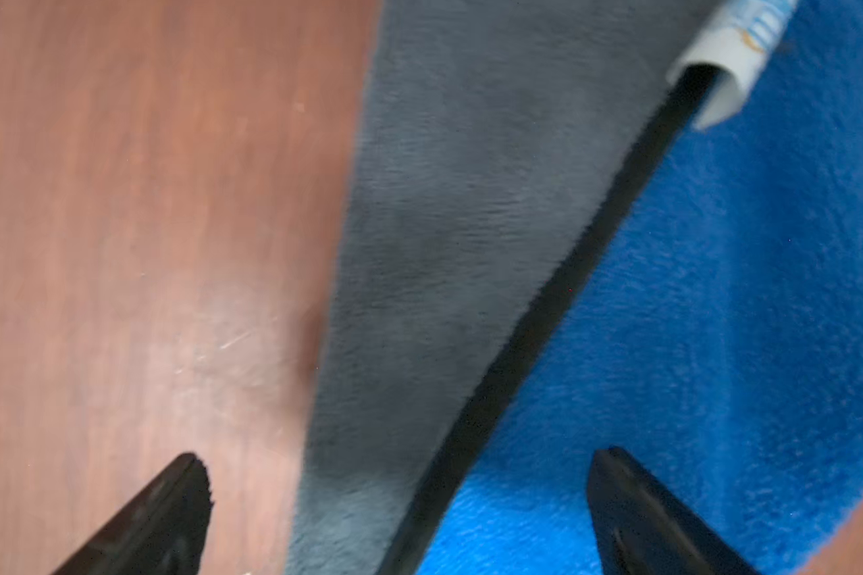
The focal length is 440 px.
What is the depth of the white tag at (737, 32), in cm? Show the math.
Real size ≈ 1.5 cm
Edge pixels: (713, 14), (769, 58)
Size in pixels = √((769 - 713)² + (58 - 14)²) = 71 px
Distance from the camera = focal length × real size / size in pixels = 440 × 1.5 / 71 = 9.3 cm
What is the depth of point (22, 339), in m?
0.128
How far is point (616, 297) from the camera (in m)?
0.118
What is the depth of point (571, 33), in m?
0.113
